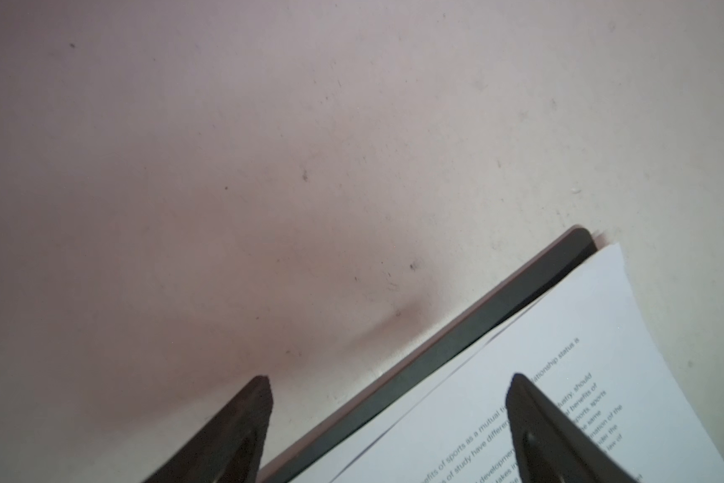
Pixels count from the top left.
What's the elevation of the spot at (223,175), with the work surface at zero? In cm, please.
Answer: 0.0
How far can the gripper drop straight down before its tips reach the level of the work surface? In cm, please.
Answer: 2.3
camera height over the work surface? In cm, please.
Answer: 11.4
